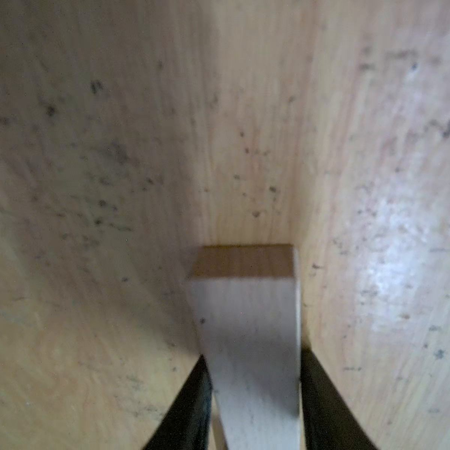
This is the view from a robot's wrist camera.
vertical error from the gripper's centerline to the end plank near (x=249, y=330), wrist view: Up: 3.1 cm
